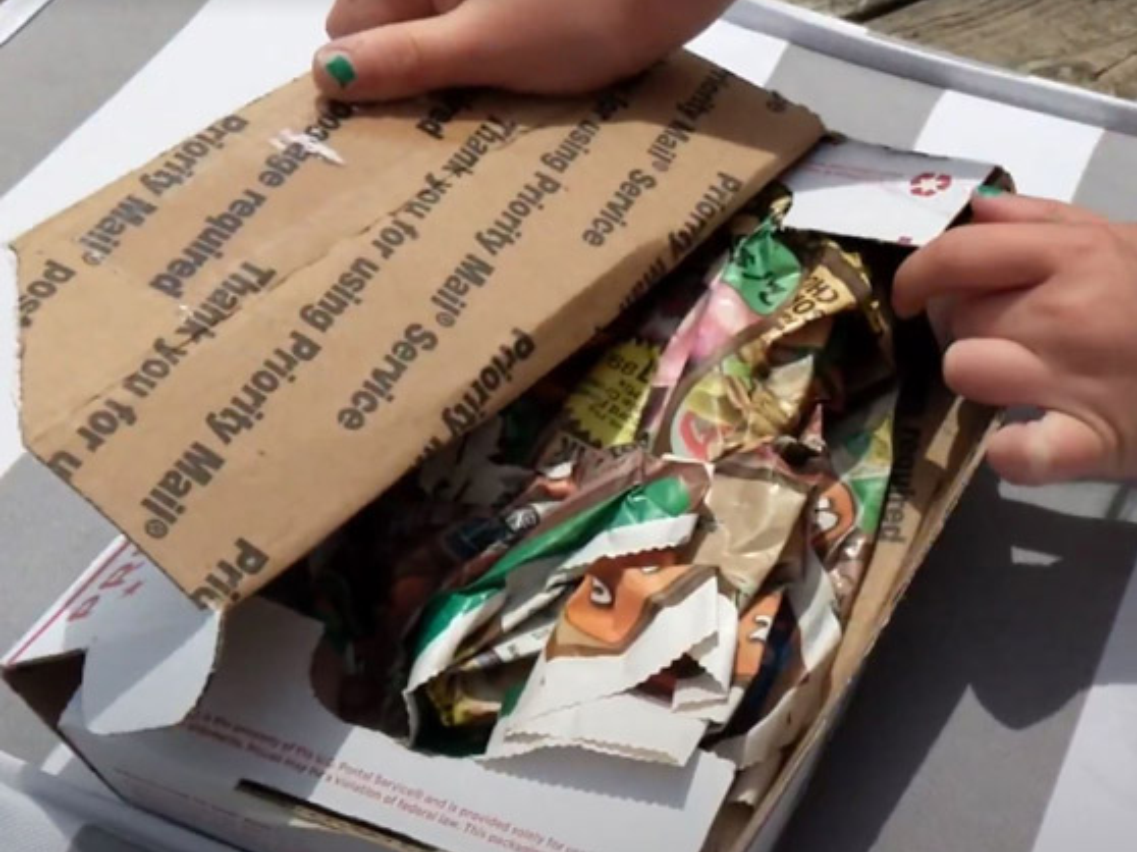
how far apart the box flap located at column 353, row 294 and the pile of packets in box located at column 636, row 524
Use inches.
3.1 inches
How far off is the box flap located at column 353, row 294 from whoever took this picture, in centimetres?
53.0 centimetres
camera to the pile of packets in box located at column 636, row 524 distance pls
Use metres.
0.537 metres
